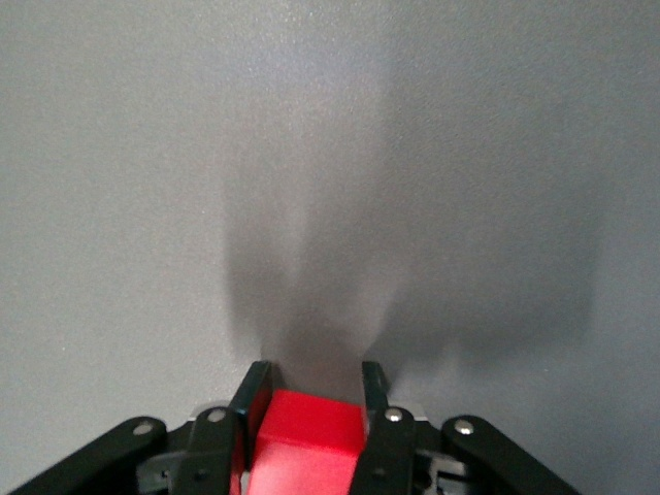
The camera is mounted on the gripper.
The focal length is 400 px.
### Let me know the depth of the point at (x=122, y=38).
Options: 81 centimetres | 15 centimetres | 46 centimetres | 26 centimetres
15 centimetres

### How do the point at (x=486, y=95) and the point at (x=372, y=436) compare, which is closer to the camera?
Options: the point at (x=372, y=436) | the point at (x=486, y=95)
the point at (x=372, y=436)

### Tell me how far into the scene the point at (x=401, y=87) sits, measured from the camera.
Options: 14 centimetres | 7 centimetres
14 centimetres

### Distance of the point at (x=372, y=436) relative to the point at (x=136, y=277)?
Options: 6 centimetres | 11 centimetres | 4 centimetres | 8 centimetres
11 centimetres

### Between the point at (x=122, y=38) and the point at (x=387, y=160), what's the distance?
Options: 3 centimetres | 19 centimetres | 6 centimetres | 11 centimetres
11 centimetres

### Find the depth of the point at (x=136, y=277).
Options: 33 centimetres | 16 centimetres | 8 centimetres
16 centimetres

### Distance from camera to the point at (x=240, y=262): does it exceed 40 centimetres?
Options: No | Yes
No

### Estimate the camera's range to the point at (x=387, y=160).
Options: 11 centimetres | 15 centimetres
15 centimetres

